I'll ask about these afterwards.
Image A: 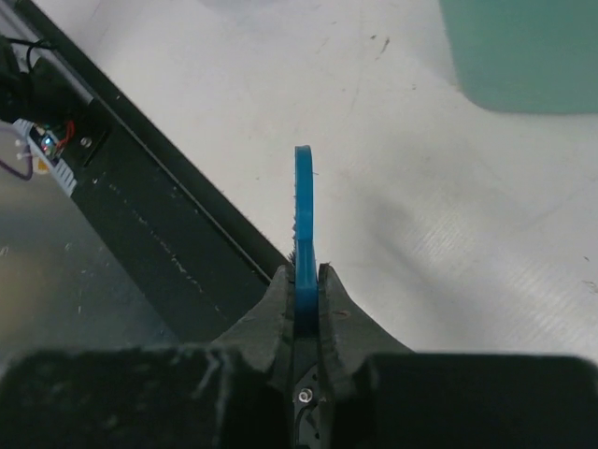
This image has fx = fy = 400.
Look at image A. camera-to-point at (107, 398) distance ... 31 millimeters
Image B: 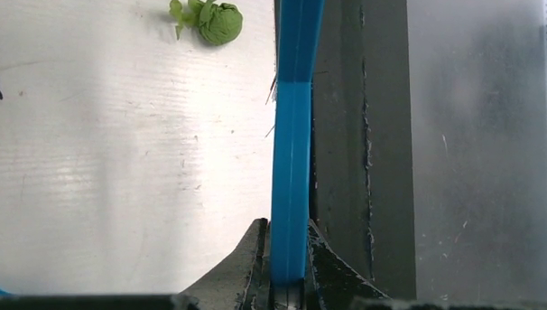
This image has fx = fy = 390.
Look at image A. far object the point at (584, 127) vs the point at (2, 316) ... the point at (2, 316)
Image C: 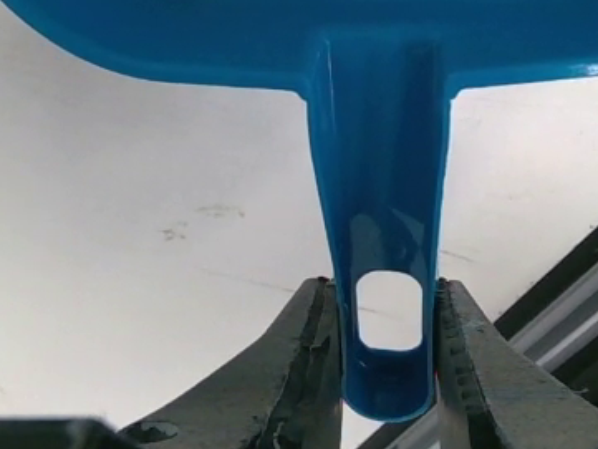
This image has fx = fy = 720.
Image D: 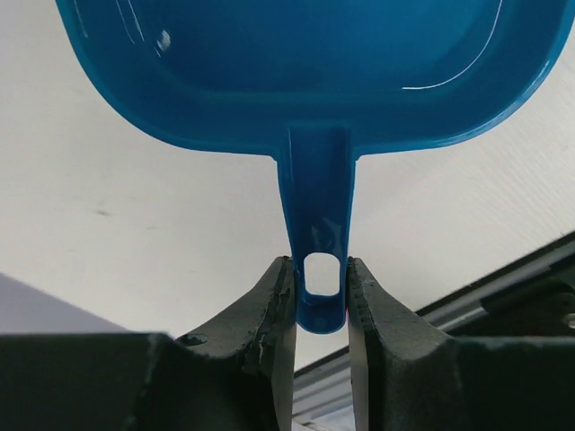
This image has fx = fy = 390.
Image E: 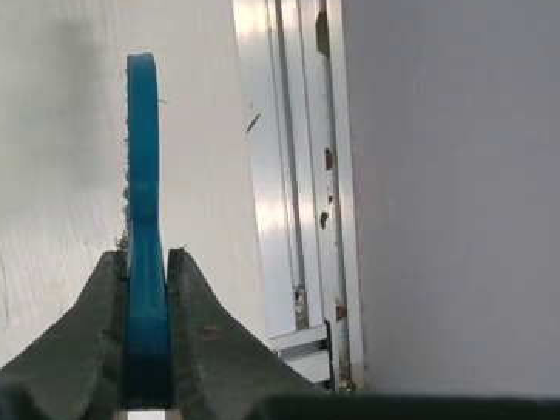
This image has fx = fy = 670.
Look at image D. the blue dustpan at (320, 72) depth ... 111 millimeters
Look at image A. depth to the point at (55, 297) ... 569 millimeters
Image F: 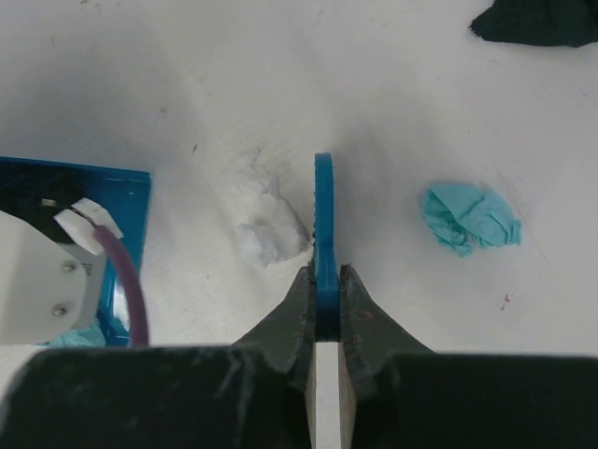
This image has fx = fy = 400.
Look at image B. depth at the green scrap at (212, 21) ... 274 millimeters
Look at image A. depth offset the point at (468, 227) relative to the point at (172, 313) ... -130 millimeters
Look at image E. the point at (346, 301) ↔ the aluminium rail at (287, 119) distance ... 134 millimeters
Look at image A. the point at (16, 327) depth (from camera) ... 596 millimeters
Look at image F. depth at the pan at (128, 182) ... 289 millimeters
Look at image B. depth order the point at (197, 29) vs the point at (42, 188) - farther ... the point at (197, 29)
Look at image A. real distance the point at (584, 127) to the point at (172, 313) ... 463 millimeters
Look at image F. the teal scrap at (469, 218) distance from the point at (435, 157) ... 46 millimeters
